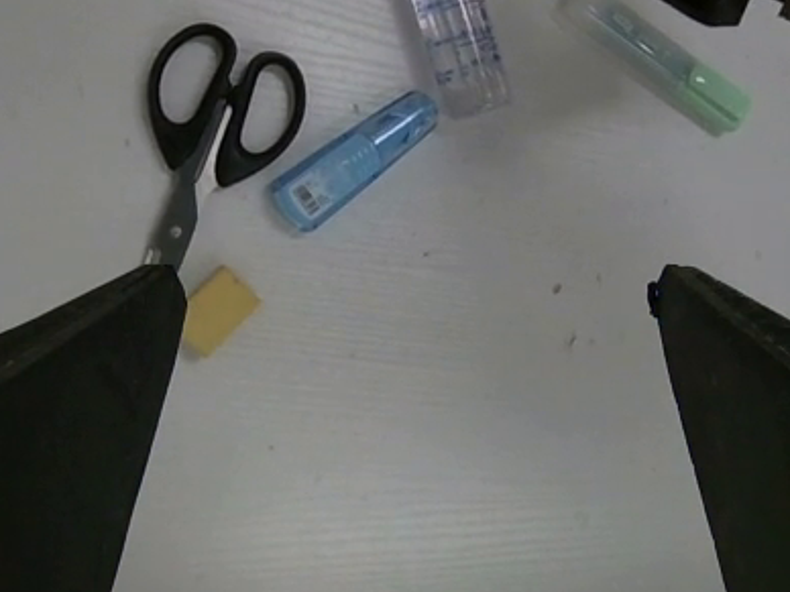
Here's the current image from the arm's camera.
Question: my fingertips and the small yellow eraser: how far apart?
Answer: About 0.194 meters

Question: Sideways, where's the blue marker at (324, 184) compared to the fingertips?
Answer: 0.046 meters to the left

Question: Does the scissors appear on the right-hand side relative to the gripper? True or false?
Answer: False

Question: What advance is still needed to bring the fingertips level with the scissors?
Answer: About 0.140 meters

